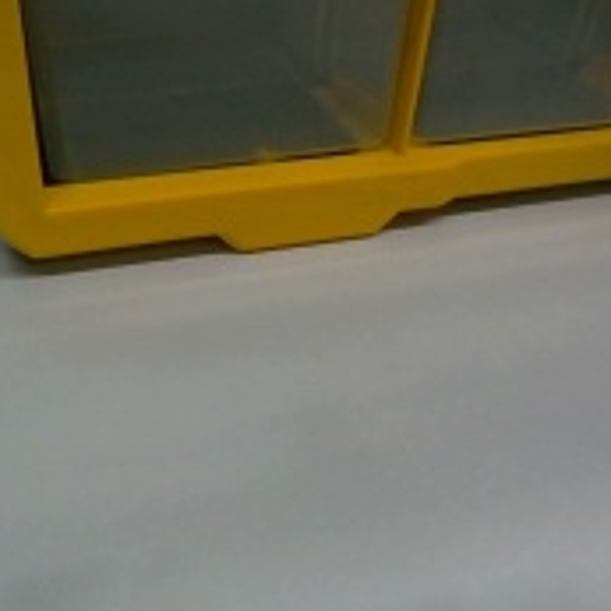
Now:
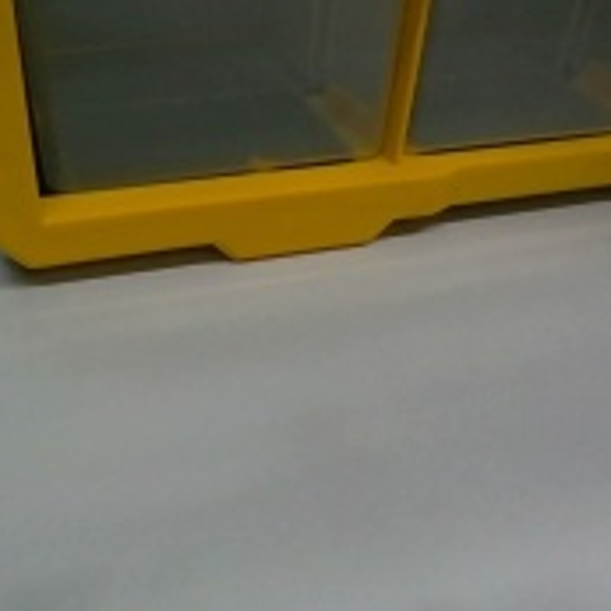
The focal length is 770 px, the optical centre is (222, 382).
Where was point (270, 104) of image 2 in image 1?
[275, 94]
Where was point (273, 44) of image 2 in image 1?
[279, 33]
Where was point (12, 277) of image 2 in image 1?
[15, 267]
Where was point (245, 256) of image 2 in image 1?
[250, 247]
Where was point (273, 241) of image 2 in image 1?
[278, 233]
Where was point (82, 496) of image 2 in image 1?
[86, 486]
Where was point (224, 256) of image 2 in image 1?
[228, 247]
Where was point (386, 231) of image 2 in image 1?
[391, 223]
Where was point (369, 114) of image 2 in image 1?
[375, 105]
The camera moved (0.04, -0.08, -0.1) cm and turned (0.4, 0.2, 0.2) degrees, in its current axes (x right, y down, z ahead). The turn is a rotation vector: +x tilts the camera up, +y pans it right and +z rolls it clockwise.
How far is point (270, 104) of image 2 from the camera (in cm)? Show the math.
Match in image 1: (275, 94)
Lens distortion: small
With the camera's turn undone = (275, 94) rotated by (-0.4, -0.2, -0.2) degrees = (271, 100)
Disparity in y = 100 - 104 = -4 px, too small to triangulate
Depth by eye ≈ 24.0 cm
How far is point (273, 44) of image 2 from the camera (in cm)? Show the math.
Match in image 1: (279, 33)
Lens distortion: small
With the camera's turn undone = (279, 33) rotated by (-0.4, -0.2, -0.2) degrees = (275, 39)
Disparity in y = 39 - 44 = -5 px, too small to triangulate
Depth by eye ≈ 22.7 cm
